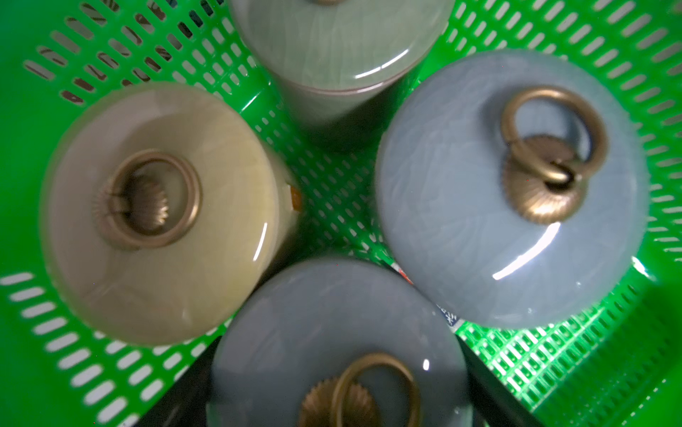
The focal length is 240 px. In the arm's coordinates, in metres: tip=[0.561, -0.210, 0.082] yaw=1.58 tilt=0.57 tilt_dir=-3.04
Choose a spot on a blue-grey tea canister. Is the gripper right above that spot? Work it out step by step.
Blue-grey tea canister: pixel (332, 321)
Going straight down, the gripper lands at: (337, 344)
Offset right in the image ~ 0.001 m
Offset up in the image ~ 0.018 m
Image right, in the arm's axes = (cos(yaw), sin(yaw)) = (cos(1.58), sin(1.58)) = (-0.009, 1.000)
Image up, in the arm's axes = (-sin(yaw), cos(yaw)) = (-1.000, -0.009)
Move = offset right * image right + offset up * image up = 0.001 * (-0.009, 1.000) + 0.018 * (-1.000, -0.009) = (-0.018, 0.001) m
Goal = tip + move = (0.561, -0.210) + (-0.018, 0.001) = (0.543, -0.209) m
Length of the move = sqrt((-0.018)**2 + 0.001**2) = 0.018 m
Lined up (within 0.02 m)? 0.018 < 0.02, so yes
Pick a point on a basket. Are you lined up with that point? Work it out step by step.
Basket: pixel (554, 369)
Going straight down, the gripper lands at: (337, 344)
Offset right in the image ~ 0.130 m
Offset up in the image ~ -0.038 m
Image right, in the arm's axes = (cos(yaw), sin(yaw)) = (cos(1.58), sin(1.58)) = (-0.009, 1.000)
Image up, in the arm's axes = (-sin(yaw), cos(yaw)) = (-1.000, -0.009)
Move = offset right * image right + offset up * image up = 0.130 * (-0.009, 1.000) + (-0.038) * (-1.000, -0.009) = (0.037, 0.130) m
Goal = tip + move = (0.561, -0.210) + (0.037, 0.130) = (0.598, -0.080) m
Length of the move = sqrt(0.037**2 + 0.130**2) = 0.135 m
Lined up (within 0.02 m)? 0.135 >= 0.02, so no
